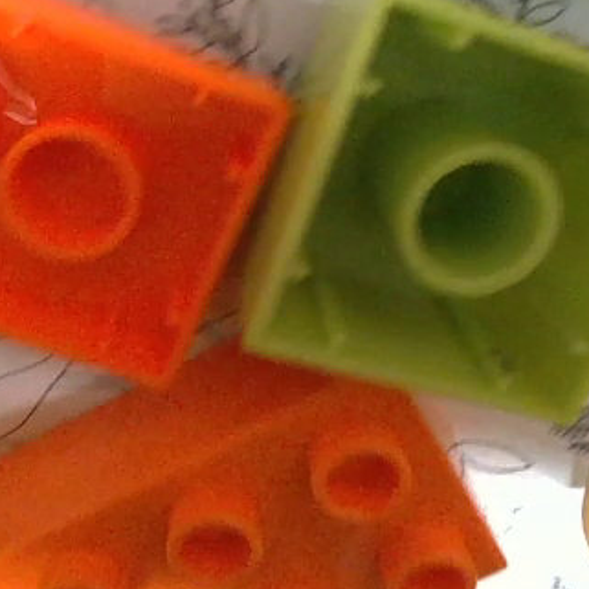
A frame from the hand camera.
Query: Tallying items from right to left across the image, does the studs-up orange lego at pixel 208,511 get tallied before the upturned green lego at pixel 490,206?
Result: No
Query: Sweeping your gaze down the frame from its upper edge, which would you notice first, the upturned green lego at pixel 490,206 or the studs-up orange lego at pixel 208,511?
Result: The upturned green lego
